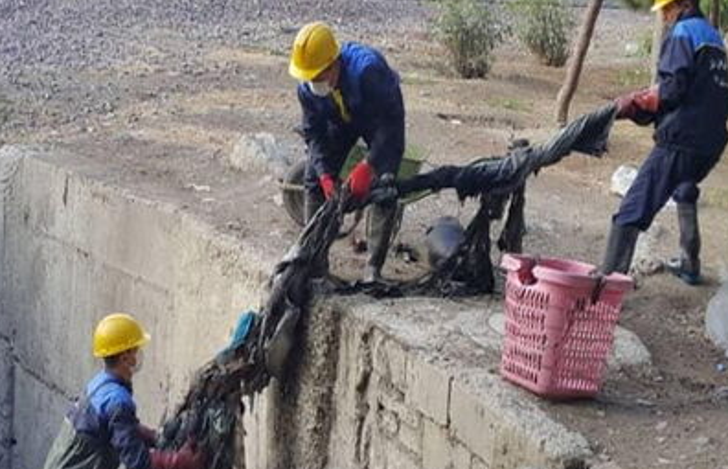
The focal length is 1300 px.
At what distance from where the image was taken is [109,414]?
20.5 ft

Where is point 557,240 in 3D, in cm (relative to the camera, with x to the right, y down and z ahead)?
(122, 4, 832)

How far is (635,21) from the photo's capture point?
114 feet

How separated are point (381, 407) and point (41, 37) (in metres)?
9.16

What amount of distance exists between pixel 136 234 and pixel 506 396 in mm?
4066

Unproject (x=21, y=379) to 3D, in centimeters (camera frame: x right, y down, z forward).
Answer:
(-269, 114, 1000)

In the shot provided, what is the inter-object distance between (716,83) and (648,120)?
360 millimetres

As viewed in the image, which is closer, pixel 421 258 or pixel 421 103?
pixel 421 258

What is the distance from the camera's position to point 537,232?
845 centimetres

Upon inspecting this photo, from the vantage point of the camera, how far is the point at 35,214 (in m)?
9.67

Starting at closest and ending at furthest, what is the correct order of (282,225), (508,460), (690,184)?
(508,460)
(690,184)
(282,225)

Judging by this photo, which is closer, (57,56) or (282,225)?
(282,225)

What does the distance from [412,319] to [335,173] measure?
114 centimetres

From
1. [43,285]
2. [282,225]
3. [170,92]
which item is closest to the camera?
[282,225]

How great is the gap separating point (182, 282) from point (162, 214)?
51cm

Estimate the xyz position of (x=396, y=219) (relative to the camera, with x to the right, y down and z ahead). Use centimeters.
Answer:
(16, -8, 678)

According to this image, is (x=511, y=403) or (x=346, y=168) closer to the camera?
(x=511, y=403)

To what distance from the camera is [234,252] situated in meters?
7.53

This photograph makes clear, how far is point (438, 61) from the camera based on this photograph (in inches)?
683

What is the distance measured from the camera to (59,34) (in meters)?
14.3

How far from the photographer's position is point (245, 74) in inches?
539

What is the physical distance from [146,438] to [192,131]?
477cm

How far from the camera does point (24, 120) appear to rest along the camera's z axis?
10666mm
